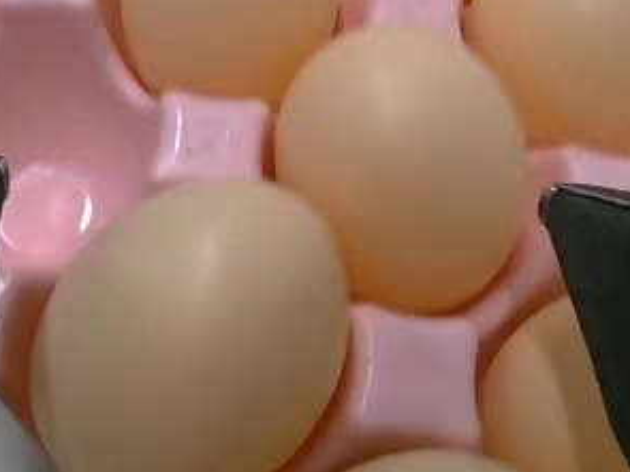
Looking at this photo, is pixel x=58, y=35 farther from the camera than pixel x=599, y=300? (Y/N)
Y

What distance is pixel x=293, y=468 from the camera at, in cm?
It's roughly 11.4 cm from the lens.

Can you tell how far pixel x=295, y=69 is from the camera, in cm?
It's 14.0 cm away.

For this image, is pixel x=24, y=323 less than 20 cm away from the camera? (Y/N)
Y

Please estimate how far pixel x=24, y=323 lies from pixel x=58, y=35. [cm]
Roughly 5.6 cm.

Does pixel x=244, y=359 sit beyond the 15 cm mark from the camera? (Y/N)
N

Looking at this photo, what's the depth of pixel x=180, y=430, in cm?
It's about 10.2 cm away.

